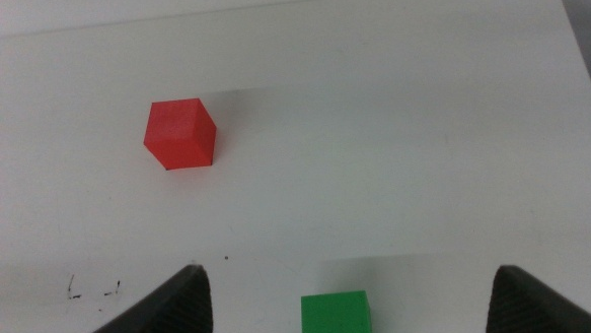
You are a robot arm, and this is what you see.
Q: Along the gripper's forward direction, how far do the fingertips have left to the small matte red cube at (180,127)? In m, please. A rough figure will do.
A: Along where the gripper points, the separation between its tips and the small matte red cube at (180,127) is 0.34 m.
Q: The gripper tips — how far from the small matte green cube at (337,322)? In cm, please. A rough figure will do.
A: Right now, the small matte green cube at (337,322) is 24 cm from the gripper tips.
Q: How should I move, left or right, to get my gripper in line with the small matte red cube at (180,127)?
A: Measured against the claw, the small matte red cube at (180,127) lies left.
